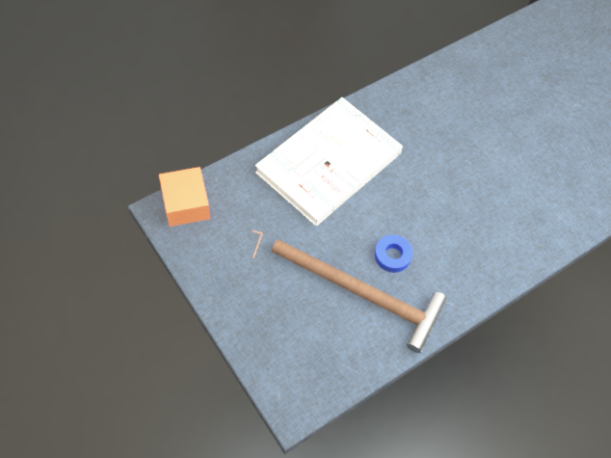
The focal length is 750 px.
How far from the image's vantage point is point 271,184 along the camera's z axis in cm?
140.5

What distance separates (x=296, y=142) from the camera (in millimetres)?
1427

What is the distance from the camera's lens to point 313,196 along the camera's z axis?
1.370m

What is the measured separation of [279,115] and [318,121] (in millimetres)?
1114

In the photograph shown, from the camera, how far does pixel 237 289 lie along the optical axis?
4.260ft

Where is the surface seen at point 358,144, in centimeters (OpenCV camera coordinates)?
(10.1, -16.3, 143.1)

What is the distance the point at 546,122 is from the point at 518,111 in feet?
0.205

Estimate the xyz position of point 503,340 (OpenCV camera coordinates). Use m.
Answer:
(0.587, 0.331, 2.183)

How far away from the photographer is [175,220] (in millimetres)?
1339

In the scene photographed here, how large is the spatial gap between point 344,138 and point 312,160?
0.081 metres

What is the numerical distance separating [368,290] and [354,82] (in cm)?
148.9

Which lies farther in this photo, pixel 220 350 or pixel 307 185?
pixel 307 185

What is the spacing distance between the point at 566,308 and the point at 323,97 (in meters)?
1.068

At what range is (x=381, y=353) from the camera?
1253mm

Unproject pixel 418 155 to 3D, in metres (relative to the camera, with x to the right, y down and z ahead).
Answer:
(0.221, -0.143, 1.455)

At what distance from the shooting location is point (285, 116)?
254.7 cm

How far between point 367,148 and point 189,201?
1.165 ft

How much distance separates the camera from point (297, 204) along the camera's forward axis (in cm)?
137.6

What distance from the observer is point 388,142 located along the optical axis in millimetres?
1437
